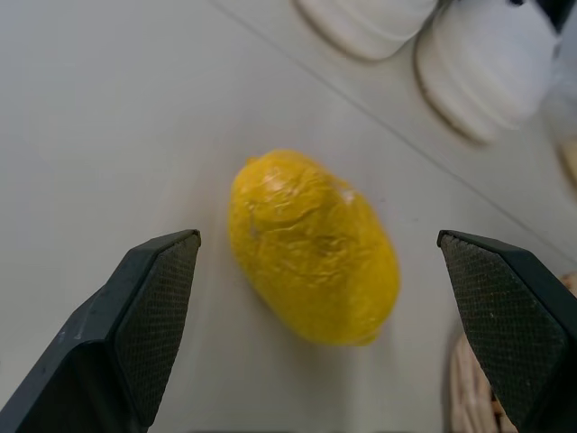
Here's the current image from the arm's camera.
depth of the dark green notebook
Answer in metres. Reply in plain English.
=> I can't find the dark green notebook in this picture.
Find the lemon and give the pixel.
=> <311, 246>
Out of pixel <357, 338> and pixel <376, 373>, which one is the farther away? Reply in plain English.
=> Pixel <376, 373> is deeper.
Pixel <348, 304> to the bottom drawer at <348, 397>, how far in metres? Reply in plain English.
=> The camera can't see the bottom drawer from here.
